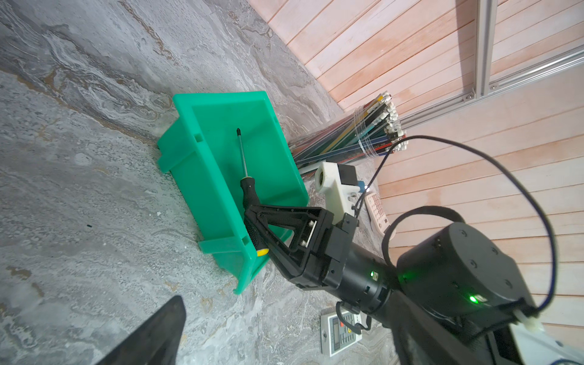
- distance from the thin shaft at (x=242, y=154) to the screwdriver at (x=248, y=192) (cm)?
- roughly 6.5 centimetres
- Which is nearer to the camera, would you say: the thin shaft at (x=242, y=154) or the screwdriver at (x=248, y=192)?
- the screwdriver
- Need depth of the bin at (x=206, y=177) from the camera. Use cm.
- roughly 18.0 centimetres
